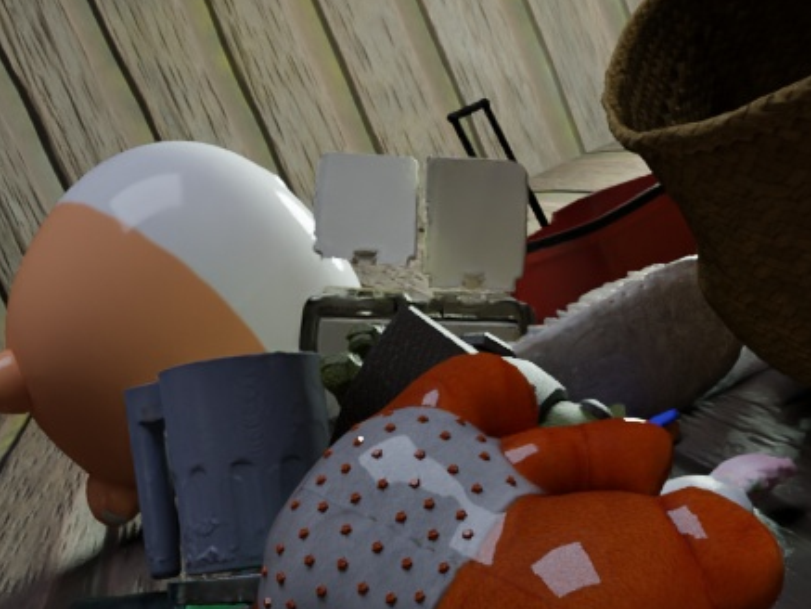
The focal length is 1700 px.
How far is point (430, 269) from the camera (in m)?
1.01
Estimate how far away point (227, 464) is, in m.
0.83
